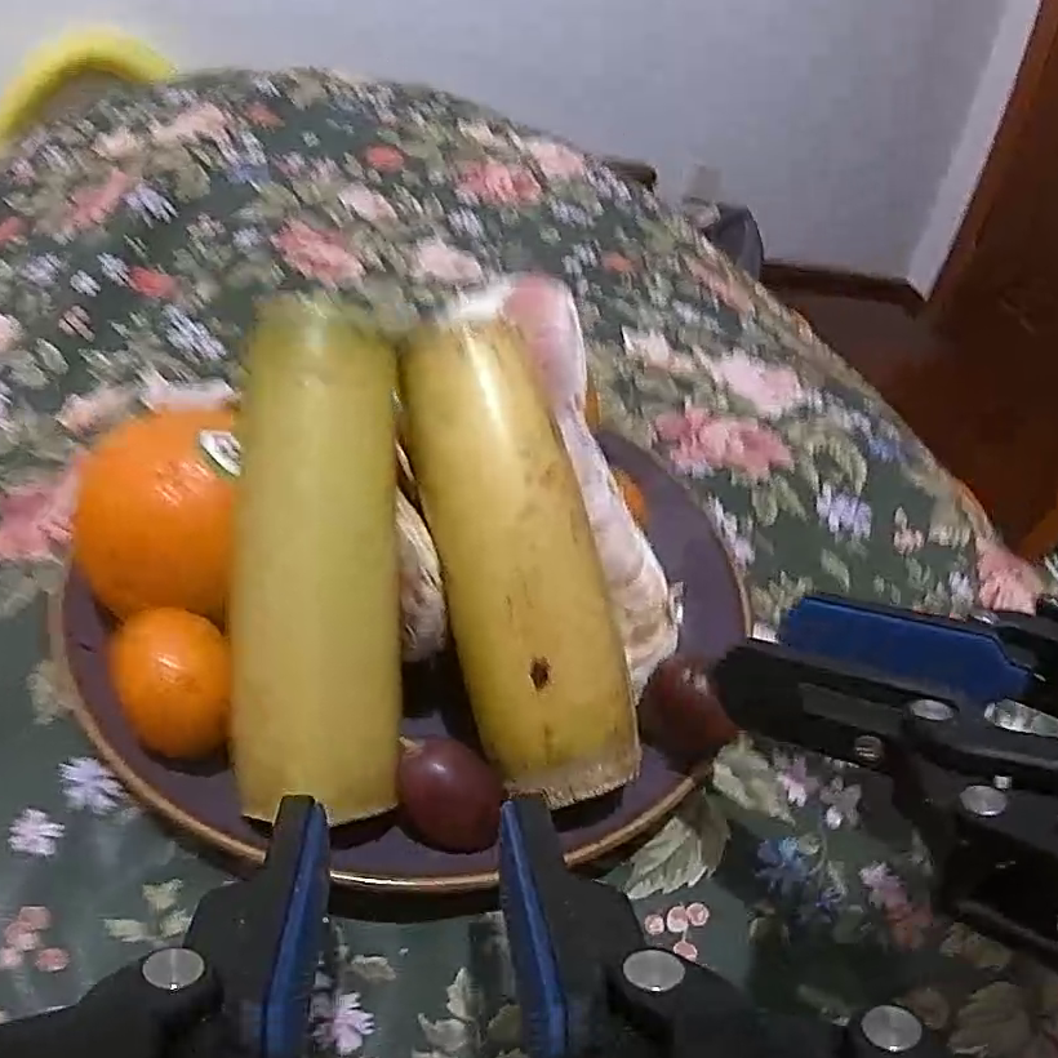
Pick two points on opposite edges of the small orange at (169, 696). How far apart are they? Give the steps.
Actual size: about 3.3 cm
Opposite edges: (169, 608), (169, 758)
Size in pixels = 758 - 608 = 150 px
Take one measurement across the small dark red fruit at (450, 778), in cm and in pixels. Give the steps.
Actual size: about 2.4 cm
Opposite edges: (450, 739), (450, 850)
Size in pixels = 850 - 739 = 111 px
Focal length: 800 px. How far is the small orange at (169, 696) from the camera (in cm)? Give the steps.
Distance = focal length * actual size / size in pixels = 800 * 3.3 / 150 = 17.6 cm
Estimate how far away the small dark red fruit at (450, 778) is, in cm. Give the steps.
Distance = focal length * actual size / size in pixels = 800 * 2.4 / 111 = 17.3 cm
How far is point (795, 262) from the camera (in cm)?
177.7
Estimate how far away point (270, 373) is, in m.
0.16
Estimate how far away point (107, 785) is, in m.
0.18
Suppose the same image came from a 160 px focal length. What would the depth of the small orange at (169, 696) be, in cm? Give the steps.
Distance = focal length * actual size / size in pixels = 160 * 3.3 / 150 = 3.5 cm
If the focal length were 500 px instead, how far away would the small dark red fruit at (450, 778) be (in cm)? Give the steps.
Distance = focal length * actual size / size in pixels = 500 * 2.4 / 111 = 10.8 cm
